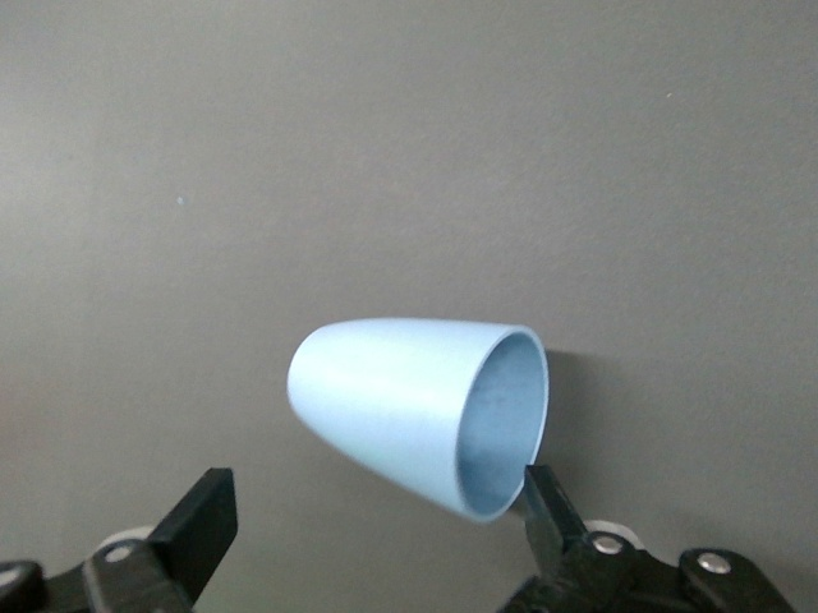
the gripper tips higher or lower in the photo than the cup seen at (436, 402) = lower
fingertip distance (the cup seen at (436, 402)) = 37 millimeters
